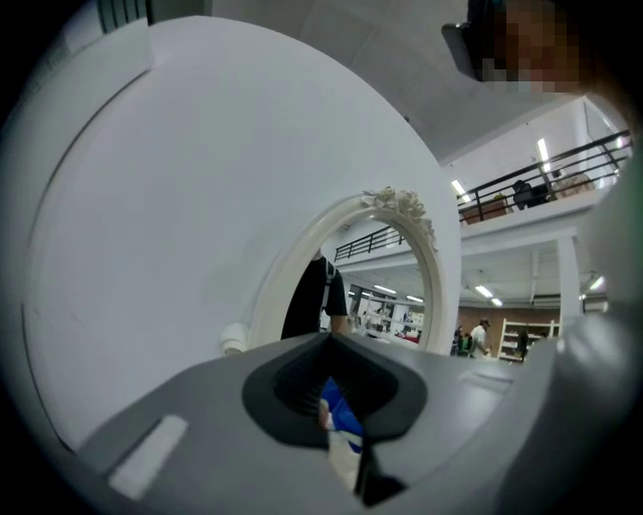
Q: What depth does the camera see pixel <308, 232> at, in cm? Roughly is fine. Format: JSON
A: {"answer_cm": 25}
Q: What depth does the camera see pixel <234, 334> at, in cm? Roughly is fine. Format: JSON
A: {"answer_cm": 20}
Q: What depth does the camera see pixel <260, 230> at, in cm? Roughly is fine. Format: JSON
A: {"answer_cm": 24}
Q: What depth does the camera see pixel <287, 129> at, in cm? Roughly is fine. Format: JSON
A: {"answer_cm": 29}
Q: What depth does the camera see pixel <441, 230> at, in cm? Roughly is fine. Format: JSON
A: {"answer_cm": 51}
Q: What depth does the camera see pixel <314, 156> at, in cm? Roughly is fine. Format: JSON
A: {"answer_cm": 30}
